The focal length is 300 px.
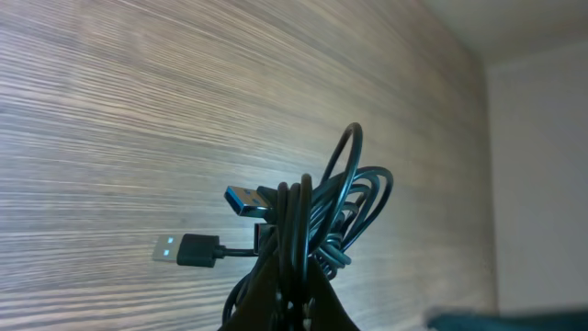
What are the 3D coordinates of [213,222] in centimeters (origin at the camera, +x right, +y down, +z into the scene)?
(-7.6, 5.3, 27.9)

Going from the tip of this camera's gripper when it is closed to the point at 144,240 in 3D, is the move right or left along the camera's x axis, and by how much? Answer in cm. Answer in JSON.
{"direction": "left", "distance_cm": 12.0}

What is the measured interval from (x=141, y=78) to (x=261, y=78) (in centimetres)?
12.5

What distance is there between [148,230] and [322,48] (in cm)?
30.7

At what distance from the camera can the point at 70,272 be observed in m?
0.207

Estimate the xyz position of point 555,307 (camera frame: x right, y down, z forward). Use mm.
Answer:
(617, 333, 698)

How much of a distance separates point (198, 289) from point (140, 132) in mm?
145

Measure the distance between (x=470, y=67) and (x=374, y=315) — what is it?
2.239 ft

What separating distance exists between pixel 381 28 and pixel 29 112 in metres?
0.486

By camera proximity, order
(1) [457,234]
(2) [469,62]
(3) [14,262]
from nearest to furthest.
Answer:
(3) [14,262], (1) [457,234], (2) [469,62]

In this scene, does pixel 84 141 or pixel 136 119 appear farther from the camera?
pixel 136 119

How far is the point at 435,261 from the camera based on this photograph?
0.562m

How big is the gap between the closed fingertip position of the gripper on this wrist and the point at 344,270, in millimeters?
323

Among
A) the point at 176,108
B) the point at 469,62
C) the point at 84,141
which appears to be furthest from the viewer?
the point at 469,62

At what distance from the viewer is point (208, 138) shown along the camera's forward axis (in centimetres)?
28.3

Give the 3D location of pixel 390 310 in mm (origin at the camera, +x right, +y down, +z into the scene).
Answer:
(148, 221, 456)

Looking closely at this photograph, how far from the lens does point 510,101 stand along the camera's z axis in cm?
80.6

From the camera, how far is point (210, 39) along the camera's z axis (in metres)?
0.292

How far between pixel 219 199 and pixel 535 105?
2.850 ft

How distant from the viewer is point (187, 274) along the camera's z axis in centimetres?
26.0

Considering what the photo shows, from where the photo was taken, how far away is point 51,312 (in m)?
0.199

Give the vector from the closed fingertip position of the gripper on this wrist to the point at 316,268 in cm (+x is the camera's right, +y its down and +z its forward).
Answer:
(0.7, -0.5, -1.3)

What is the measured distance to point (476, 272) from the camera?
2.263 ft

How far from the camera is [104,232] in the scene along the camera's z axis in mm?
222

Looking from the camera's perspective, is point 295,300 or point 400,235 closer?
point 295,300

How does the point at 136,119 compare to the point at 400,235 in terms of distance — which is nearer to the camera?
the point at 136,119

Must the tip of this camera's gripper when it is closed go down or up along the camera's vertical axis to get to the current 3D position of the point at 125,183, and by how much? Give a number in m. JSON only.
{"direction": "up", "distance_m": 0.020}
